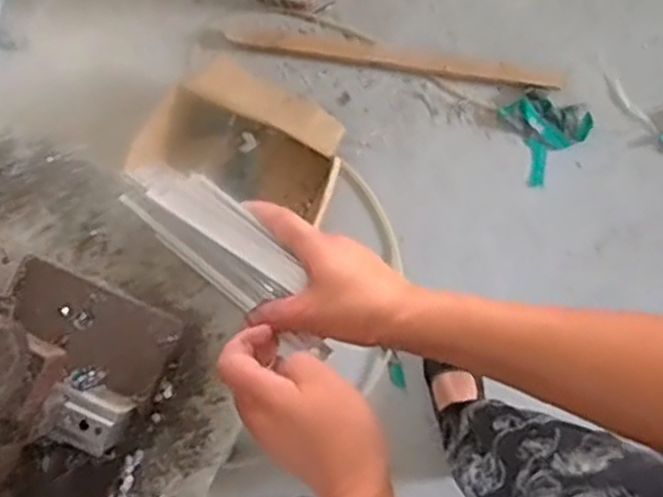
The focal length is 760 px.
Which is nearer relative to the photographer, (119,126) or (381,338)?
(381,338)

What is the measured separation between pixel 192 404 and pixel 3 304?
0.154 meters

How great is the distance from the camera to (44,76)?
144.3 centimetres

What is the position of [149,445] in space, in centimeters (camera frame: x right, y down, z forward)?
(-13.4, 14.1, 57.9)

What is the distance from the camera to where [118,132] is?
4.817ft

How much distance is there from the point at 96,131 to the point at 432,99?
26.25 inches

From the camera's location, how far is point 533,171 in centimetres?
147.7

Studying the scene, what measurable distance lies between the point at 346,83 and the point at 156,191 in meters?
0.977

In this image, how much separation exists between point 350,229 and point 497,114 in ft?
1.224

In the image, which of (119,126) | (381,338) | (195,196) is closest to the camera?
(381,338)

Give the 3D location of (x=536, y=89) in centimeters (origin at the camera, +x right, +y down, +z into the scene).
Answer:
(41.0, -32.1, 148.8)

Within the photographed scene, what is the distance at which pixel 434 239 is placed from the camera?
1467mm

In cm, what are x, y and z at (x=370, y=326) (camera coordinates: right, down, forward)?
(2.5, 4.8, 49.9)

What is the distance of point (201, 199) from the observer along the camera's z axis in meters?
0.564

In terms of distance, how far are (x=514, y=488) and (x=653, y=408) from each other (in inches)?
12.25

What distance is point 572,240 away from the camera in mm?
1449

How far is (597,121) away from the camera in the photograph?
4.844 ft

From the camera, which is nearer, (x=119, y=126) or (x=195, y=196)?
(x=195, y=196)

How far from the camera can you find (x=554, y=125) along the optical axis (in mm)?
1481

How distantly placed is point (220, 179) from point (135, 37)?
33.5cm

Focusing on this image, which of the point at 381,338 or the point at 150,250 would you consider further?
the point at 150,250

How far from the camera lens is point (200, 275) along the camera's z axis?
577mm

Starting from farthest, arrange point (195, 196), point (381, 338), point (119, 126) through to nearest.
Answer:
point (119, 126) > point (195, 196) > point (381, 338)
